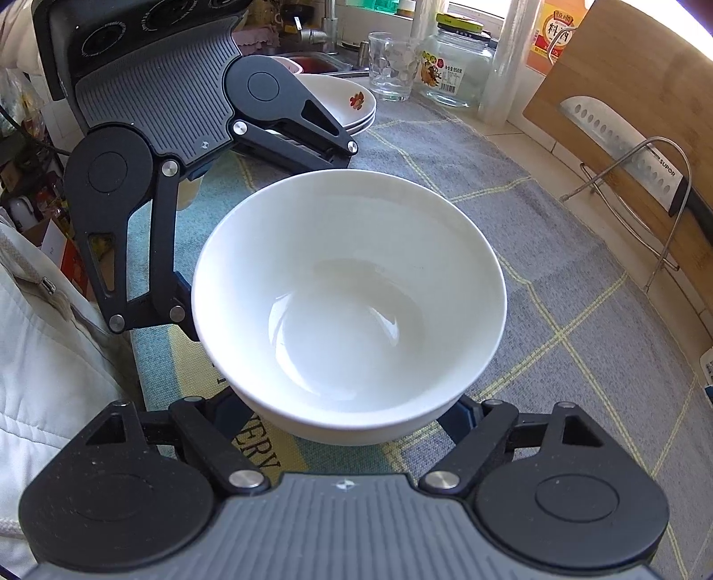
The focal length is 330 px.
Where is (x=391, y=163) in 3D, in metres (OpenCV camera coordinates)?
(0.045, -0.140, 0.301)

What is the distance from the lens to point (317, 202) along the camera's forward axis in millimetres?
132

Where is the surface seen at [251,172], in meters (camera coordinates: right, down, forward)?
(-0.085, -0.121, 0.276)

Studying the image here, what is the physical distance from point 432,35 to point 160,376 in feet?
1.802

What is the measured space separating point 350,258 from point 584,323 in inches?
8.14

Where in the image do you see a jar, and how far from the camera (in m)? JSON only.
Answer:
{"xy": [459, 72], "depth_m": 0.366}

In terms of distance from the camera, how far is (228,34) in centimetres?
11.3

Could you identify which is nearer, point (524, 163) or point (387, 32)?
point (524, 163)

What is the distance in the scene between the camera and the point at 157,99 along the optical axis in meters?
0.105

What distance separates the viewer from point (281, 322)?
0.136 meters

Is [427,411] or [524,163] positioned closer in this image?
[427,411]

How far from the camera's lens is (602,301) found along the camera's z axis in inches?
9.07

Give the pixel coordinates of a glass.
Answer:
(392, 67)

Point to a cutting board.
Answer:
(633, 103)

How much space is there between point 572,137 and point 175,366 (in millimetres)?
441

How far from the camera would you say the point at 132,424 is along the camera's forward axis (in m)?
0.073

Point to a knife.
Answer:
(624, 138)

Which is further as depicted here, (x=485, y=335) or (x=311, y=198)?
(x=311, y=198)

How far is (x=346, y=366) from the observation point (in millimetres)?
130

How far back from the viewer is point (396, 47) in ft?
1.085

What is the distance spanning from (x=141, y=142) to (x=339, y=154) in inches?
4.21
